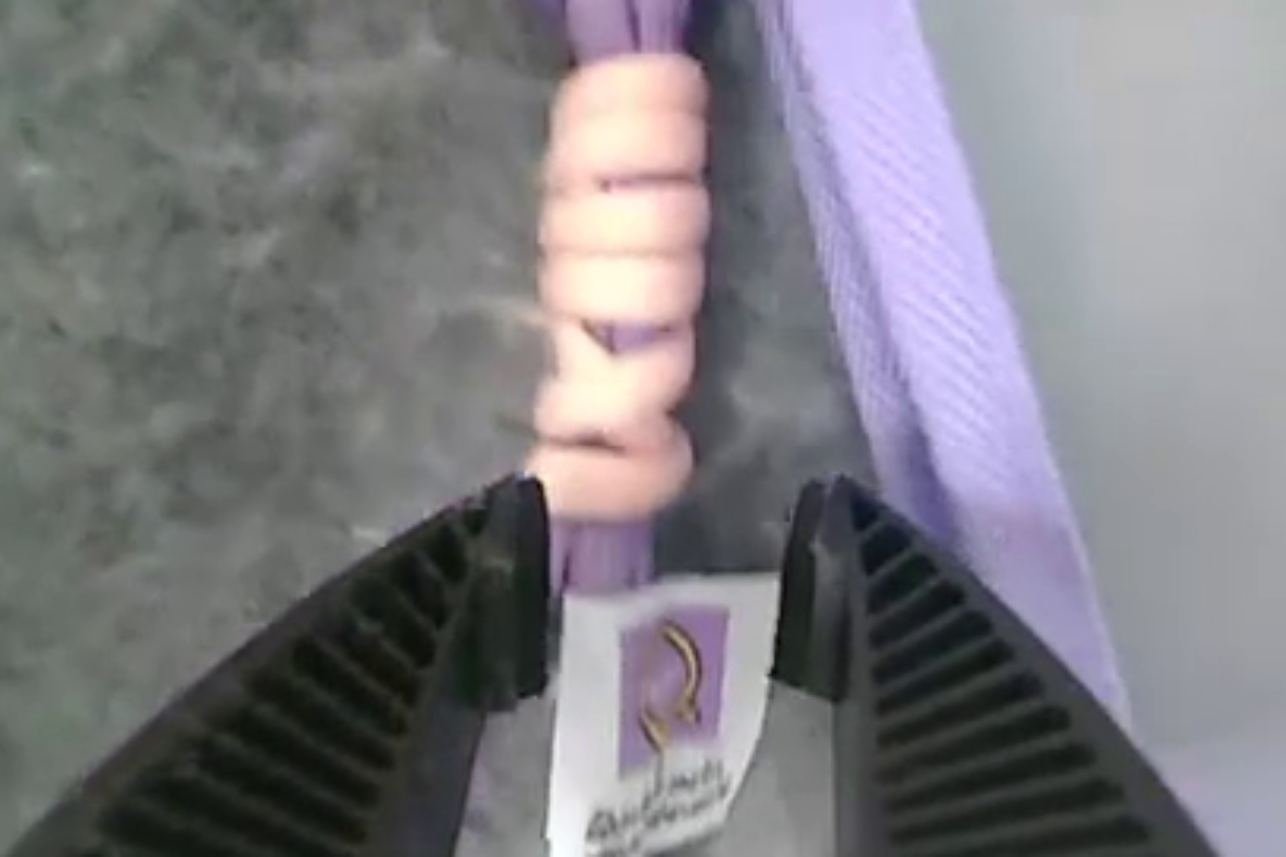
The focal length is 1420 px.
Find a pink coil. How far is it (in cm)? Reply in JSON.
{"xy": [624, 232], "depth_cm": 12.4}
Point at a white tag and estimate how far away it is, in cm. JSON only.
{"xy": [658, 738], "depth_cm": 13.8}
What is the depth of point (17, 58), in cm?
14.0
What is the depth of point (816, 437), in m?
0.144
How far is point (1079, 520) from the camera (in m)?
0.146
